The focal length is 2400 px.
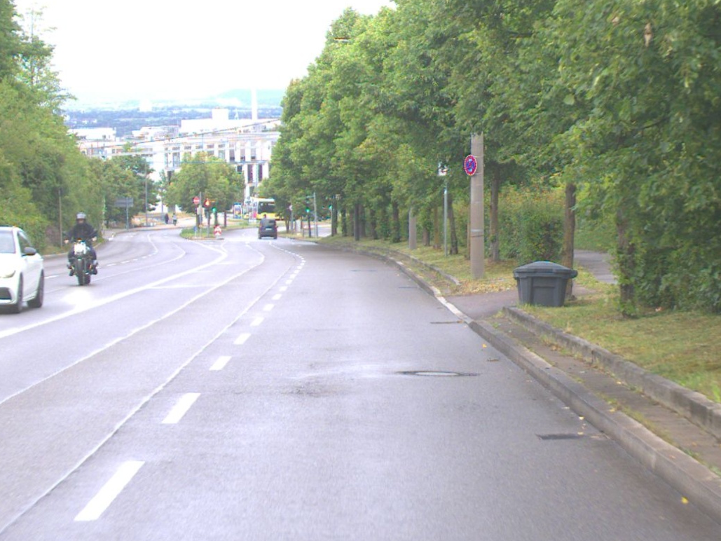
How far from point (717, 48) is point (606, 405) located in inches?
127

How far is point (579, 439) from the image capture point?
17425 millimetres

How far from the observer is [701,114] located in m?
17.8

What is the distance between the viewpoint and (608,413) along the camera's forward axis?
62.3ft

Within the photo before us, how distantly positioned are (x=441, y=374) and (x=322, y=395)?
10.9ft

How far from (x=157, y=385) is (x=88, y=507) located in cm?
922

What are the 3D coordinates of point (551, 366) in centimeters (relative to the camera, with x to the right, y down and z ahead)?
(194, 97, 2447)

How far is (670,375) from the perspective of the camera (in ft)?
63.9

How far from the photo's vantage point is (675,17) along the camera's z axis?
1740 centimetres

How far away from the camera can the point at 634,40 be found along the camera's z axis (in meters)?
17.4

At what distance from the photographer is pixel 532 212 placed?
2117 inches

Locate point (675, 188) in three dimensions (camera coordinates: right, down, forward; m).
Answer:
(2.38, -0.61, 18.15)

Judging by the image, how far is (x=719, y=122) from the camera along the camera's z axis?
1793cm

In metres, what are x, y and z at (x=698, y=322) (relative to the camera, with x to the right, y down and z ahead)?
(3.73, 0.57, 26.49)

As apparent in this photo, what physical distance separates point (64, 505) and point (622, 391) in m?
7.83

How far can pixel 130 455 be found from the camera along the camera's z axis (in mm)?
15823
